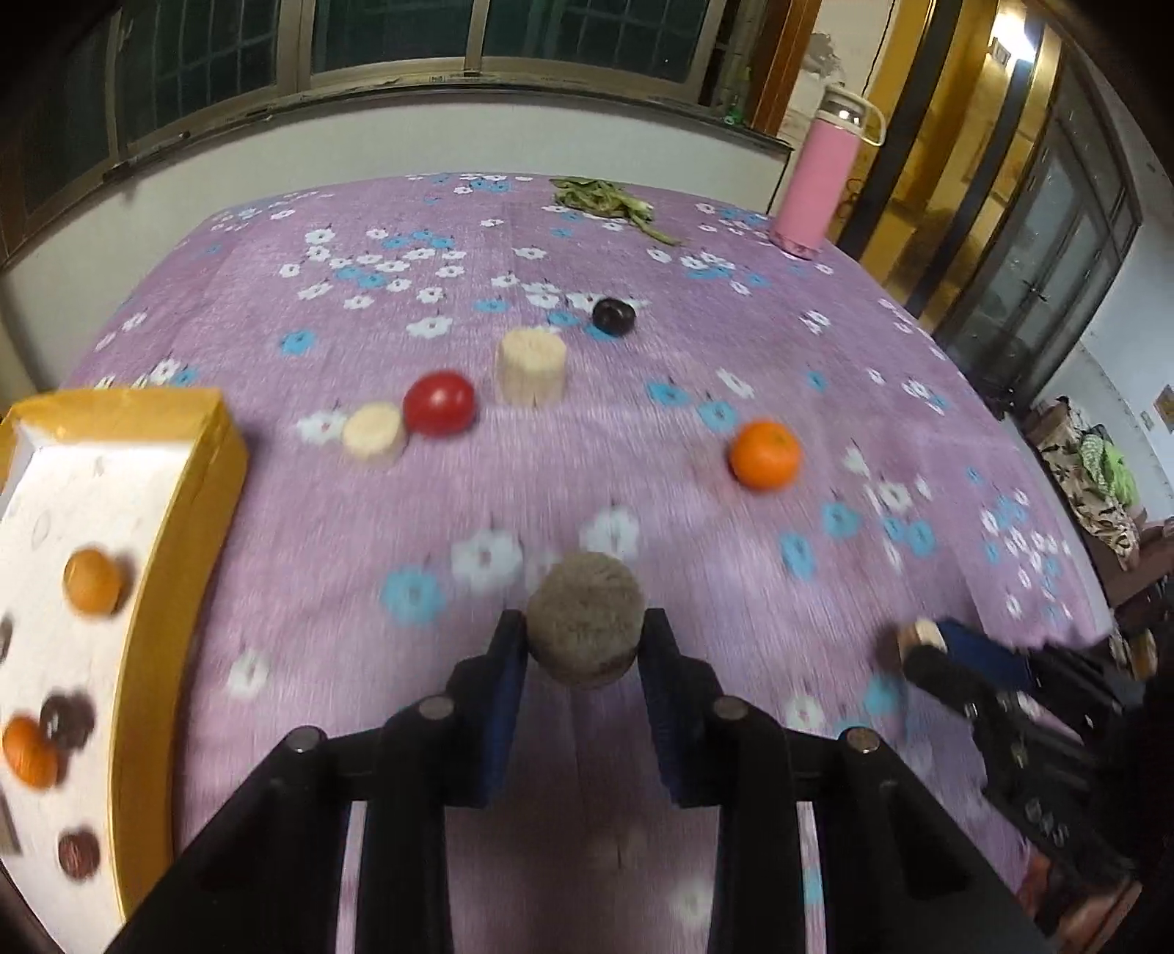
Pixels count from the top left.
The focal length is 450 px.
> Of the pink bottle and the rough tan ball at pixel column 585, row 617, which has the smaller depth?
the rough tan ball
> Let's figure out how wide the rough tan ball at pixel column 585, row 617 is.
28 mm
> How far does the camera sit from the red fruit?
177 mm
